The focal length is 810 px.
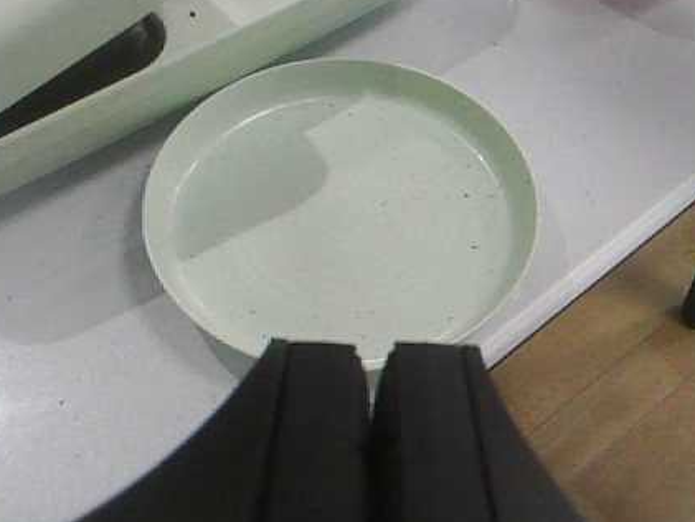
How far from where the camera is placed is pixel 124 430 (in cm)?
33.9

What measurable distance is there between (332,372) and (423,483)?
2.6 cm

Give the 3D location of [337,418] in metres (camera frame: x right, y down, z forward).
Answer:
(-0.001, 0.018, 0.096)

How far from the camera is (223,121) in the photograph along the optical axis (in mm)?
416

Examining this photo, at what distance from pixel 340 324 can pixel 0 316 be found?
5.92 inches

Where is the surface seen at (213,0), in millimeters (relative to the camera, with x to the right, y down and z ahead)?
(-66, -129, 398)

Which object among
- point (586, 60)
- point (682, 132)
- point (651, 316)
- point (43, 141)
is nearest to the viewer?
point (43, 141)

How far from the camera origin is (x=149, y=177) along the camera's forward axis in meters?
0.381

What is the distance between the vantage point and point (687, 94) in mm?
448

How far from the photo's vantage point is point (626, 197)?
0.406m

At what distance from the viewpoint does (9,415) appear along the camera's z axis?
34.4cm

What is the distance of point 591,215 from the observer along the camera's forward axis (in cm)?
40.0

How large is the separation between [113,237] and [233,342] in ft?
0.312

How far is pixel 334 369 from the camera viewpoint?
108 millimetres

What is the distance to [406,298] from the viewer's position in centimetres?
36.8

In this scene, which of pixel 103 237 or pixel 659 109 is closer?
pixel 103 237

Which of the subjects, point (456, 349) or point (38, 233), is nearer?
point (456, 349)

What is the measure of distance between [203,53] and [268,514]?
335 millimetres

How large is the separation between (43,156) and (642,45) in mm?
337

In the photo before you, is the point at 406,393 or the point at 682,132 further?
the point at 682,132

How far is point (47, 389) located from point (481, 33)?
1.004 ft

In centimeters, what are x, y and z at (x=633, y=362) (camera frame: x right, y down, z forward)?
(42.7, 15.1, 120.9)

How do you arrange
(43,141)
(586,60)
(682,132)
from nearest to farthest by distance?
(43,141), (682,132), (586,60)
